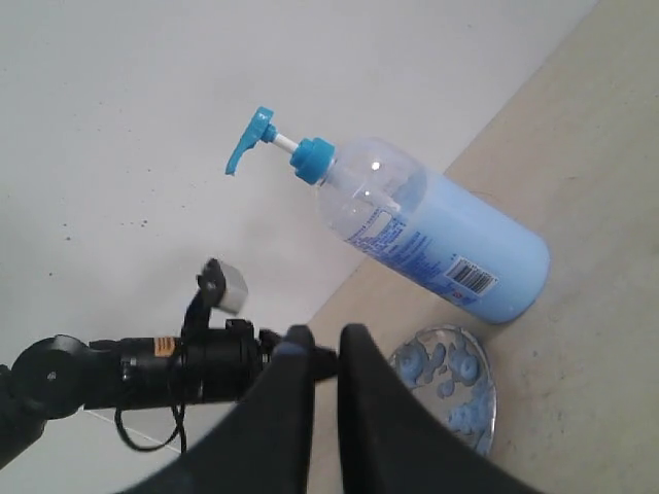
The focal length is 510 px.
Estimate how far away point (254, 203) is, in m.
0.72
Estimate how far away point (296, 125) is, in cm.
65.4
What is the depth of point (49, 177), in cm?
70.3
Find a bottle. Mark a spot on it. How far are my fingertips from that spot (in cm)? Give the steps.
Where the fingertips would meet: at (325, 360), depth ≈ 12.0 cm
Bottle: at (443, 237), depth ≈ 38.0 cm
Ahead = object depth - fingertip depth = 38.0 - 12.0 = 26.0 cm
Right of the fingertips ≈ 8.7 cm
Down from the fingertips ≈ -2.4 cm
Straight-line distance = √(ahead² + right² + down²) = √(26.0² + 8.7² + (-2.4)²) = 27.5 cm
